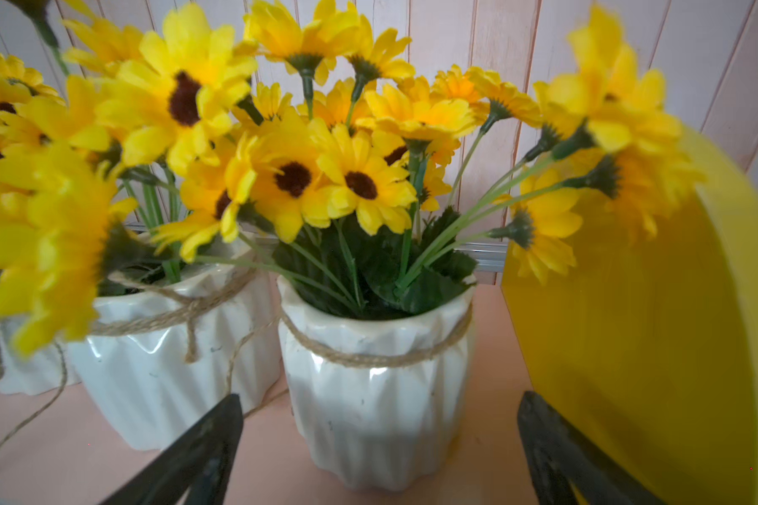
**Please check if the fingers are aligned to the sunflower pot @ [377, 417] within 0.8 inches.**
Yes.

